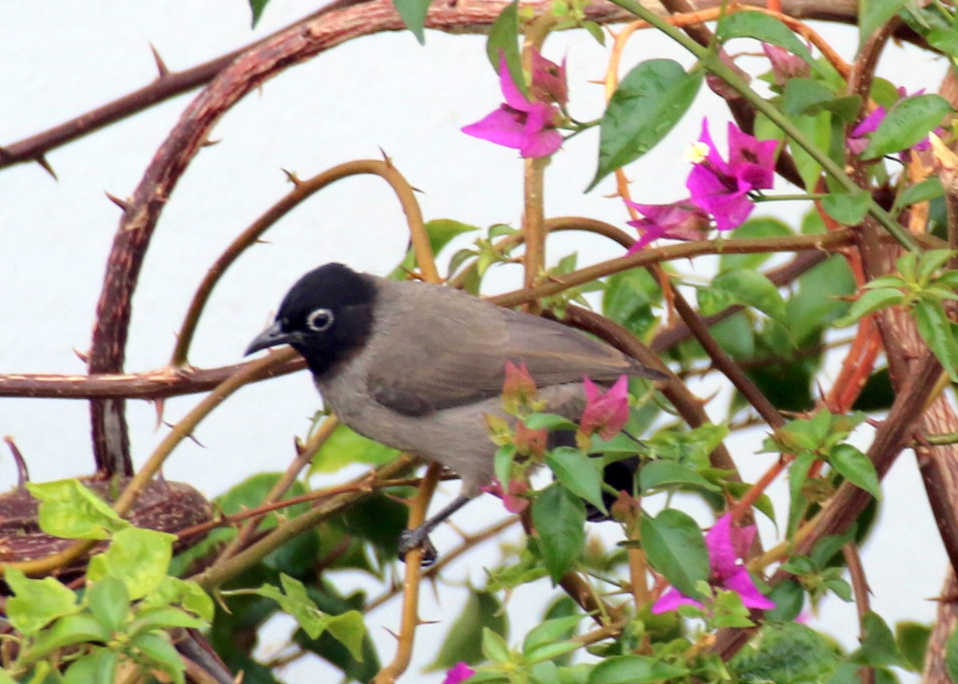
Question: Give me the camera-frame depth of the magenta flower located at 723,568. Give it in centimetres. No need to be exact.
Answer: I'd say 54 centimetres.

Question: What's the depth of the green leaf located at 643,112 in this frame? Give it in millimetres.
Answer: It's about 492 millimetres away.

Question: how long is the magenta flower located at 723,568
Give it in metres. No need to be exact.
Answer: It's about 0.04 metres long.

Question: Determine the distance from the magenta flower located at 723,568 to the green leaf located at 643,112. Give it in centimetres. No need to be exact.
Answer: Around 14 centimetres.

